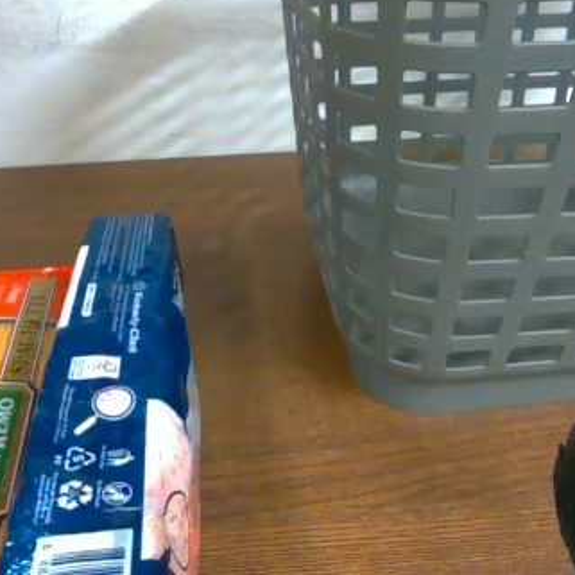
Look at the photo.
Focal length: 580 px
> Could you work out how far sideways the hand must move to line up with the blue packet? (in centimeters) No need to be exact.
left by 6
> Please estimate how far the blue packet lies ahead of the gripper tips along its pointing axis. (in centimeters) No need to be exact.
7
